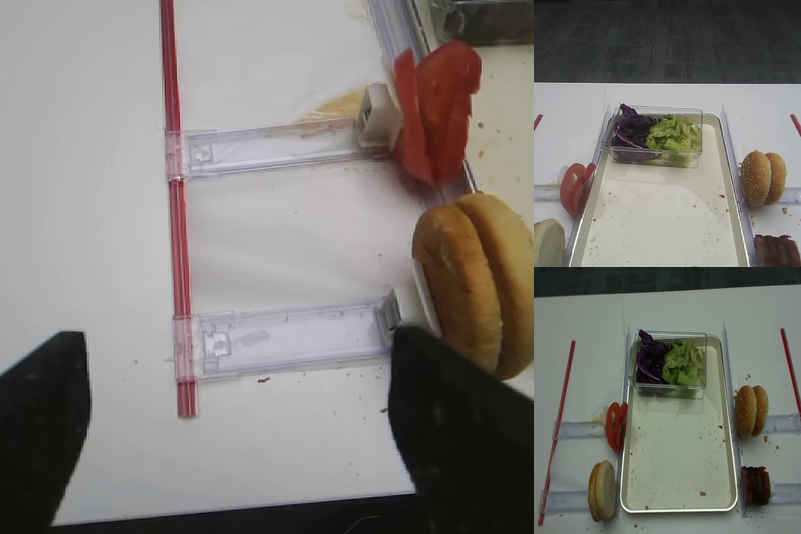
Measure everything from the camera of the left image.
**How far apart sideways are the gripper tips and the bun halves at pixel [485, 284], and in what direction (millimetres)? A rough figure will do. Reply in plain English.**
Compared with the fingertips, the bun halves at pixel [485, 284] sits off to the side by 106 mm to the right.

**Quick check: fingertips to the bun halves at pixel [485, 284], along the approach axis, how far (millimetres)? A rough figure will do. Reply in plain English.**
The axial distance from the jaws to the bun halves at pixel [485, 284] is 107 mm.

